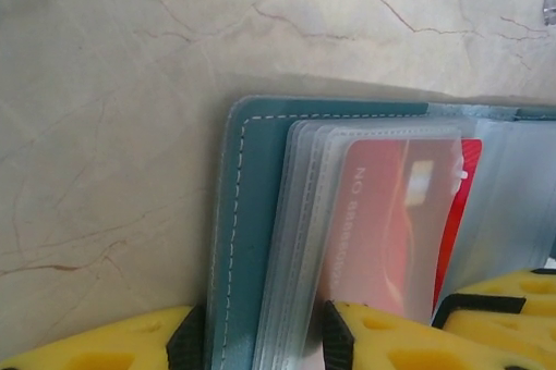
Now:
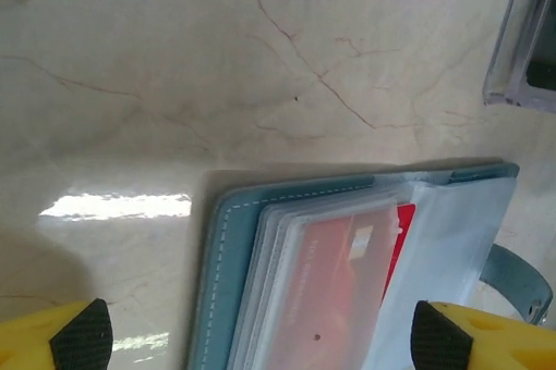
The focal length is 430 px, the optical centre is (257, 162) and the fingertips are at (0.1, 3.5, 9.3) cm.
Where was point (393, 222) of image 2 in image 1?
[456, 161]
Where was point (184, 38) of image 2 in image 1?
out of view
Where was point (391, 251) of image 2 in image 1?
[455, 203]
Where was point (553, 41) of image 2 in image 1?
out of view
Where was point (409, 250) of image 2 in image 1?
[476, 203]
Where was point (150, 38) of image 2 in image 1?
out of view
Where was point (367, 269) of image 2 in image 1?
[427, 223]
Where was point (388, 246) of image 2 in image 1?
[451, 195]
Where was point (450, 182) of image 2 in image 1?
[516, 120]
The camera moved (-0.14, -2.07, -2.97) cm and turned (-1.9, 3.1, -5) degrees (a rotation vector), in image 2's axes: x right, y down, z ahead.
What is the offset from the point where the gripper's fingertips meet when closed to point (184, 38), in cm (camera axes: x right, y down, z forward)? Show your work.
In image 1: out of view, so can't triangulate
Depth by eye ≈ 8.6 cm
Right of the camera = (x - centre x) * depth / focal length = (184 - 257) * 8.6 / 430 = -1.5 cm
Down from the camera = (y - centre y) * depth / focal length = (38 - 162) * 8.6 / 430 = -2.5 cm
Offset = (right, down, depth) - fingertips = (-1.5, -2.5, 8.6) - (0.1, 3.5, 9.3) = (-1.6, -6.0, -0.7) cm
Would closing now pinch that exact spot? no
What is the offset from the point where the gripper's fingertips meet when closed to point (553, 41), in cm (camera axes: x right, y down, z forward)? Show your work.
In image 1: out of view, so can't triangulate
Depth by eye ≈ 14.7 cm
Right of the camera ≈ 10.3 cm
Down from the camera ≈ -4.2 cm
Offset = (right, down, depth) - fingertips = (10.3, -4.2, 14.7) - (0.1, 3.5, 9.3) = (10.2, -7.7, 5.4) cm
Would closing now pinch that exact spot? no
